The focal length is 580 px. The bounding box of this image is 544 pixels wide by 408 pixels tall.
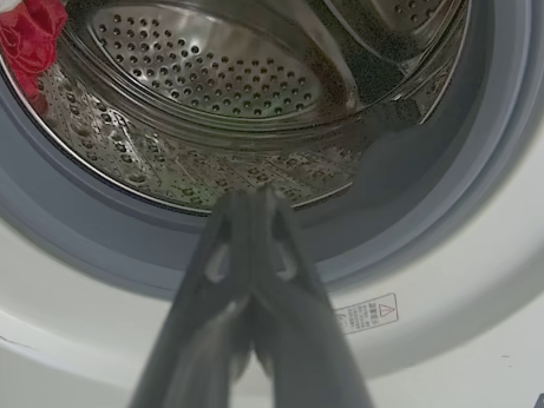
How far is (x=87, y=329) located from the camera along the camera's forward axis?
0.423 metres

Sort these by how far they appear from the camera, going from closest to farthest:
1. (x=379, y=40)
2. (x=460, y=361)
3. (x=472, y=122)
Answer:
(x=472, y=122) → (x=460, y=361) → (x=379, y=40)

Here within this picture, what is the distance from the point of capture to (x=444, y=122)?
1.149 ft

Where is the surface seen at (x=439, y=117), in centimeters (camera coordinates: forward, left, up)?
(35.3, -10.2, 5.3)

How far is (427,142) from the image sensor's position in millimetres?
365

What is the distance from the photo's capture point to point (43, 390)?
433mm

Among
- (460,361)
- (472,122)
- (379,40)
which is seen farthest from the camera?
(379,40)

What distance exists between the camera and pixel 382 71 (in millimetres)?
704

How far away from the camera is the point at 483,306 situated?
0.386 meters

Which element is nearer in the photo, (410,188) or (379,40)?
(410,188)

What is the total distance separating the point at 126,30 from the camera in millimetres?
693

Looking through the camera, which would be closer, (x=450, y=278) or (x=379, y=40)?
(x=450, y=278)

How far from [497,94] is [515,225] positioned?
0.300 ft

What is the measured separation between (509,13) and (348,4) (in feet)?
1.318

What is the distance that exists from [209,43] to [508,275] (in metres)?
0.464

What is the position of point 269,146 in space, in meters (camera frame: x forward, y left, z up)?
(0.750, 0.004, 0.074)

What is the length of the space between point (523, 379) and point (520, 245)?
110 millimetres

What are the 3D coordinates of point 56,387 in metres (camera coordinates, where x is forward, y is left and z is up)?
(0.430, 0.159, -0.135)

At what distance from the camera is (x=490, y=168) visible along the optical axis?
0.334m

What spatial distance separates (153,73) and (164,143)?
0.088 meters

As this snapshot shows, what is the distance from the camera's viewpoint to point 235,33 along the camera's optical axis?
691mm

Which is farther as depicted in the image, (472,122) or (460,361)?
(460,361)

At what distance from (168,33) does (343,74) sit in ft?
0.726
